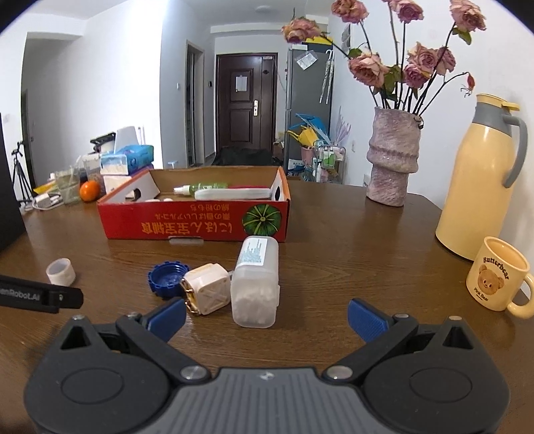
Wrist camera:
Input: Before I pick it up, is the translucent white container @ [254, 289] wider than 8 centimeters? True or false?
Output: false
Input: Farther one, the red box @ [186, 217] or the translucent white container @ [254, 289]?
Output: red box
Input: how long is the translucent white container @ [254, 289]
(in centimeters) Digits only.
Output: 9.8
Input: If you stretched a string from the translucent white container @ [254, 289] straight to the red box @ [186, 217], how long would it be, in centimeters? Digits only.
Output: 20.0
